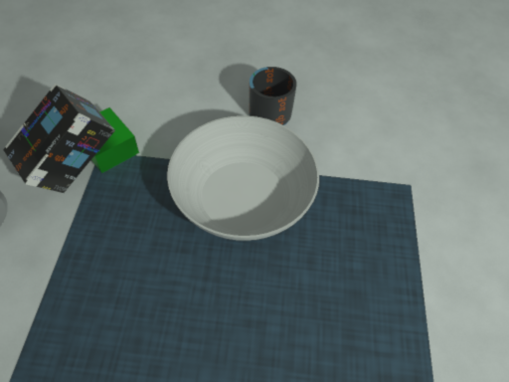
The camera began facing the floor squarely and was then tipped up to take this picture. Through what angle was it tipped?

35 degrees

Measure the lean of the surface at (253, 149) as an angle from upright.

42 degrees

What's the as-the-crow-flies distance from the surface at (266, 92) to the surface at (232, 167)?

11 centimetres

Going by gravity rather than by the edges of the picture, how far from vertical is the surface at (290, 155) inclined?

35 degrees

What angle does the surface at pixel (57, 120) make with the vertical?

56 degrees

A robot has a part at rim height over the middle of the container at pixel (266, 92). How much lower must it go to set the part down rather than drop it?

4 centimetres

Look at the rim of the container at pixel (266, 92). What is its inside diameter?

4 centimetres

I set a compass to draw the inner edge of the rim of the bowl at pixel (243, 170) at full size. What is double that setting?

13 centimetres

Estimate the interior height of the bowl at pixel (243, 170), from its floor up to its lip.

4 centimetres

